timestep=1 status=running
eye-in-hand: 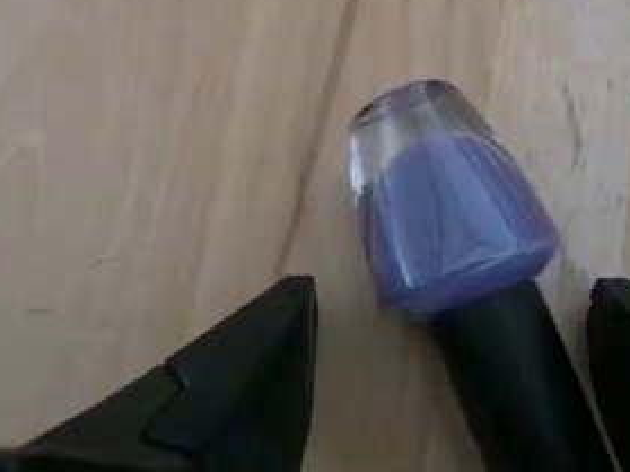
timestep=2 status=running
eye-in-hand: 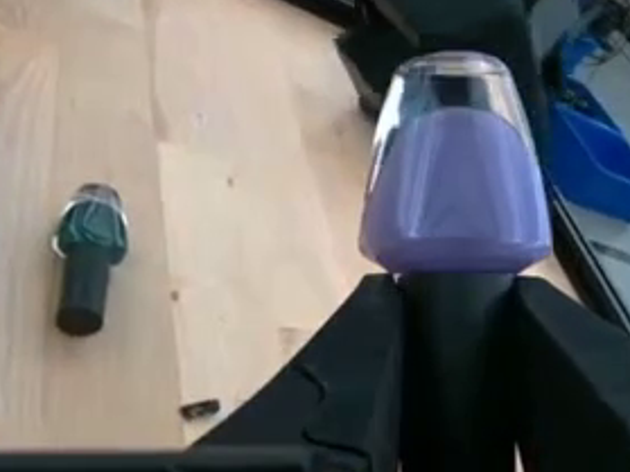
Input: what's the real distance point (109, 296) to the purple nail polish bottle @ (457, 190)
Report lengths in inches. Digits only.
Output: 8.1
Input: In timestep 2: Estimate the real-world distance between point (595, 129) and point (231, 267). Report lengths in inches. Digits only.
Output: 121.6
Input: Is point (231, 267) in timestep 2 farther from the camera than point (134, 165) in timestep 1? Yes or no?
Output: Yes
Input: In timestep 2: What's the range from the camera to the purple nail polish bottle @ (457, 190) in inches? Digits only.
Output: 3.8
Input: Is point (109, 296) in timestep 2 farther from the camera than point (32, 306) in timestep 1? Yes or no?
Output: Yes
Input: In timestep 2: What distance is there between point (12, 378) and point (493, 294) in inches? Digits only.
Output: 7.4
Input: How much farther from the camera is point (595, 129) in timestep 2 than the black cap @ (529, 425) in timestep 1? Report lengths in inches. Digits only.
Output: 118.4
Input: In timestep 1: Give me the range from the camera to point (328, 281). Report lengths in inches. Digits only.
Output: 4.5
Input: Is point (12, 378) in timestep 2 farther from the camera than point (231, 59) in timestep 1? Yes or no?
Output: Yes
